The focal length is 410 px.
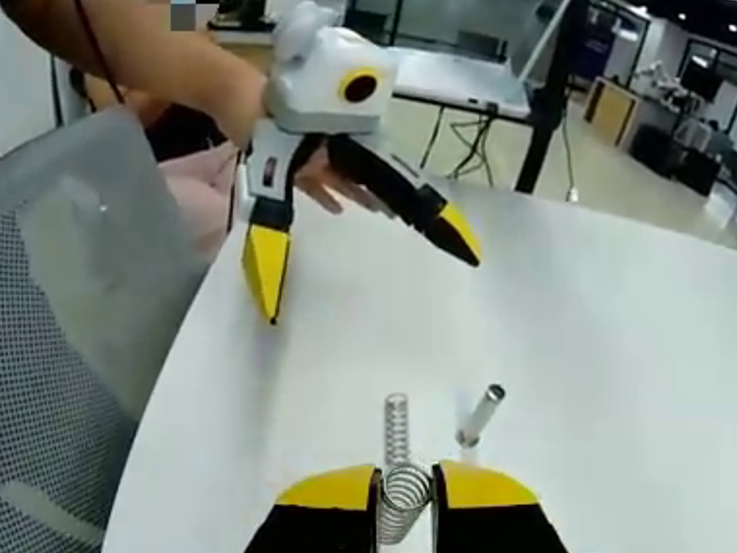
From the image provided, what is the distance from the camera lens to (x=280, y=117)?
24.0 cm

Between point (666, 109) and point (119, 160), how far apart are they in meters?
5.527

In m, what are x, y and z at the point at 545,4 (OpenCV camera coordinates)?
(0.250, -0.399, 0.461)

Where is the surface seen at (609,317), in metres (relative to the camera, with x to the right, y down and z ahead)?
(0.265, 0.044, 0.396)

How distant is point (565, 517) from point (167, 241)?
0.372m

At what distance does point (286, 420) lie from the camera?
259mm

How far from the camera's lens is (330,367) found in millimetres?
300

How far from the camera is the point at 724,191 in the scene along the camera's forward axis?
3819mm

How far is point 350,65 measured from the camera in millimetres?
219

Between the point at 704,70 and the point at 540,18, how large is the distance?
496.0 centimetres

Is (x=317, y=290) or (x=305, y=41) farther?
(x=317, y=290)

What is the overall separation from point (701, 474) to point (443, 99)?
0.490 m

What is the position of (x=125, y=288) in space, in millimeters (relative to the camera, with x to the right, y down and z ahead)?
(-182, 7, 269)

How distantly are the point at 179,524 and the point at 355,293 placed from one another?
9.61 inches

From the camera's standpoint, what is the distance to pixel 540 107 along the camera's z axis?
590mm

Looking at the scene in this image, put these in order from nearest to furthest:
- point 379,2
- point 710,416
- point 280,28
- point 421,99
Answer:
point 280,28
point 710,416
point 421,99
point 379,2

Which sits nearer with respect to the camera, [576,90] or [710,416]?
[710,416]

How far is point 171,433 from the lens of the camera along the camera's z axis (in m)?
0.233

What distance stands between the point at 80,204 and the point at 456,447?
31.1 cm

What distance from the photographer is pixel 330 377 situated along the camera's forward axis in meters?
0.293

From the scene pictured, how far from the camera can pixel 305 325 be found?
0.332 metres

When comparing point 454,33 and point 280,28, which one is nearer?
point 280,28

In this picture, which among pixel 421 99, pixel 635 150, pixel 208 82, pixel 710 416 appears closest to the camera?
pixel 208 82
